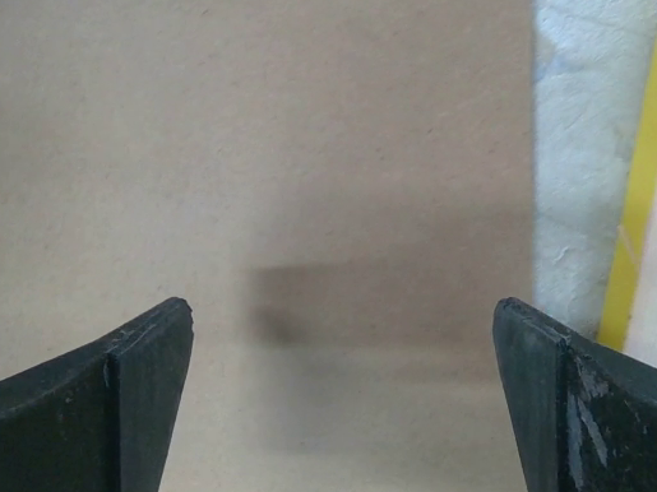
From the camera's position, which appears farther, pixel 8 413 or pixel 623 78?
pixel 623 78

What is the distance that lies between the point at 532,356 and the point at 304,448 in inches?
3.63

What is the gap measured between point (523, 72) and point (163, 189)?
0.115 m

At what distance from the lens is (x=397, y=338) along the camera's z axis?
0.566 feet

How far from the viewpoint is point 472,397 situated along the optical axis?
17.1 cm

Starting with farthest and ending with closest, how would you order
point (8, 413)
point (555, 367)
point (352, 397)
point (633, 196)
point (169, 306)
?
point (352, 397) > point (633, 196) > point (169, 306) > point (555, 367) > point (8, 413)

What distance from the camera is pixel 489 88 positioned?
0.160m

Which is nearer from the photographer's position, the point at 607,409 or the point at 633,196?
the point at 607,409

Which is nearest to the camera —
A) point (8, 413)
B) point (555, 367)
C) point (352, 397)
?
point (8, 413)

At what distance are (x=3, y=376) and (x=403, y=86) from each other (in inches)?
6.63

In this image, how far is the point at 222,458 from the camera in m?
0.187

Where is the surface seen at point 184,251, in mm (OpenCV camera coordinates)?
(-46, 2, 180)

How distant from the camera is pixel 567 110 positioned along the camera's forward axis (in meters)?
0.157

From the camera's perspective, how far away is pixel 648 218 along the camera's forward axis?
156 mm

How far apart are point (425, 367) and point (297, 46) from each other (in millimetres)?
106

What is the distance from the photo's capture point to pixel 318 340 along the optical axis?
17.6cm

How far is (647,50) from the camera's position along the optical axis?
0.496ft

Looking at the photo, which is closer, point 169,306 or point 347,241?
point 169,306

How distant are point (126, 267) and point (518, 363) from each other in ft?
0.413

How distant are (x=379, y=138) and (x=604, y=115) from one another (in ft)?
0.212

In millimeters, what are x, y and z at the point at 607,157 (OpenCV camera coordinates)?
(80, -25, 156)

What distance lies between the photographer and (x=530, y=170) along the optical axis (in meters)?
0.160

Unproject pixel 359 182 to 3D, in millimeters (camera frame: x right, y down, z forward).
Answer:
(9, -19, 169)
